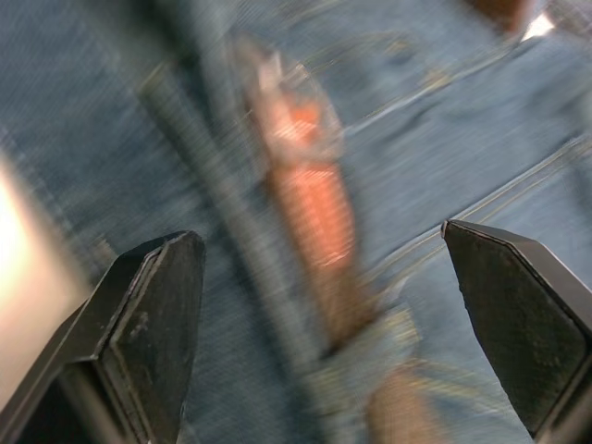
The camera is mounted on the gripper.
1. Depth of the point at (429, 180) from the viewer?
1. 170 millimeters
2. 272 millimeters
1.
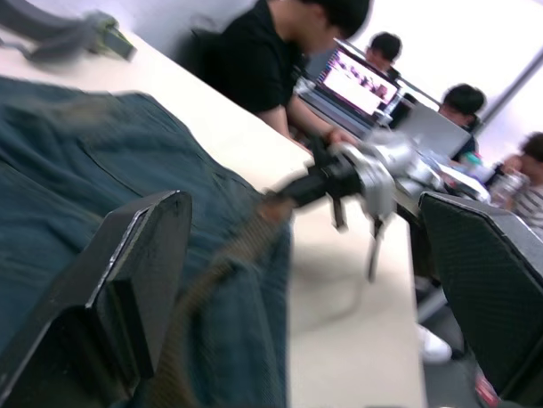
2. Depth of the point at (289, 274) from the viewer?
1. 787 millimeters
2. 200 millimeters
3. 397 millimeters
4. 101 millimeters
3.
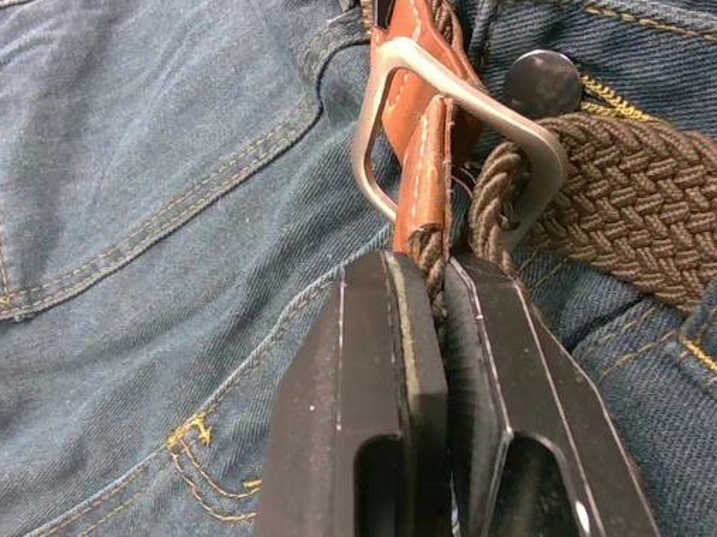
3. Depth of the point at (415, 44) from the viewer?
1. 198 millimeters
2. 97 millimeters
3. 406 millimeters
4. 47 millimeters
2.
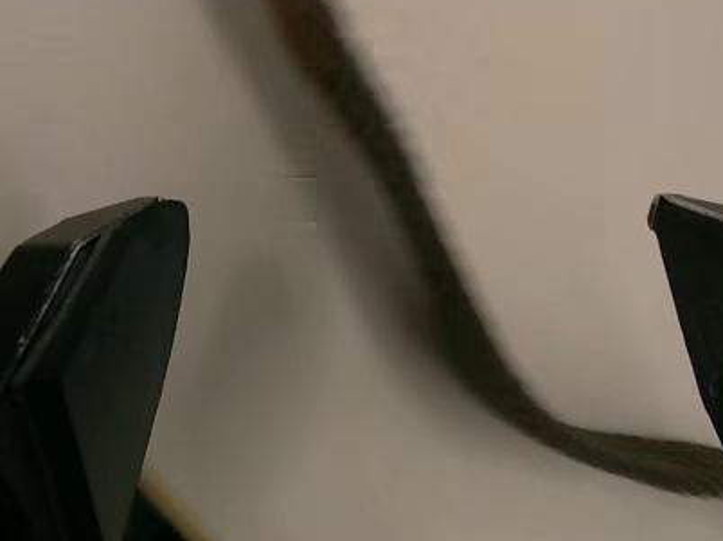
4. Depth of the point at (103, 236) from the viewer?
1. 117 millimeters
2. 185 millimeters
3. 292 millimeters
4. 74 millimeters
4.
